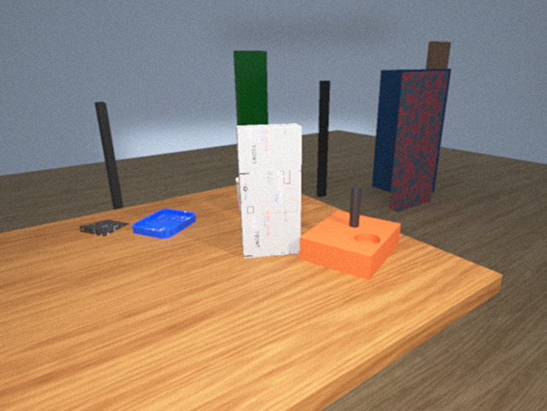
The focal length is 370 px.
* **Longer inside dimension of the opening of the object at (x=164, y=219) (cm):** 8.4
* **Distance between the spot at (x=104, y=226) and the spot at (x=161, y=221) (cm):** 9.6
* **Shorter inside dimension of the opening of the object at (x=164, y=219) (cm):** 6.9
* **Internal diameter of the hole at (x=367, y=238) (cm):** 3.6
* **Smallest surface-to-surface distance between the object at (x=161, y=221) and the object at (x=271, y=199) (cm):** 13.3
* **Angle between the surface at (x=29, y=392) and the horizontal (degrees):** 0
